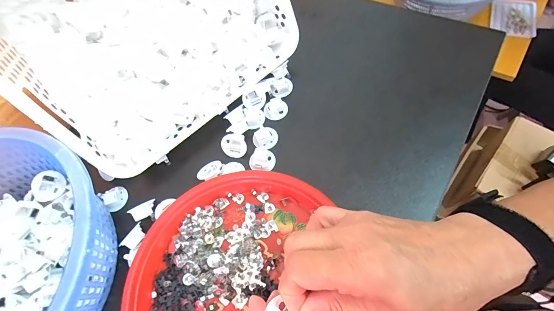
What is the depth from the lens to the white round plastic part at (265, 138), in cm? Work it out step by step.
Edges: (252, 138), (278, 138)
Actual span across the line of sight ≈ 3.4 cm
Span in the image = 278 − 252 = 26 px
Focal length ≈ 290 px
Distance = focal length × actual span ÷ span in the image = 290 × 3.4 ÷ 26 = 37.9 cm
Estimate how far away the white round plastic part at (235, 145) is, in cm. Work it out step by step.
Edges: (220, 145), (247, 145)
Actual span across the line of sight ≈ 3.4 cm
Span in the image = 247 − 220 = 27 px
Distance = focal length × actual span ÷ span in the image = 290 × 3.4 ÷ 27 = 36.5 cm
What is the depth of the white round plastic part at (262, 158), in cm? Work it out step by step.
Edges: (249, 159), (276, 159)
Actual span across the line of sight ≈ 3.4 cm
Span in the image = 276 − 249 = 27 px
Distance = focal length × actual span ÷ span in the image = 290 × 3.4 ÷ 27 = 36.5 cm
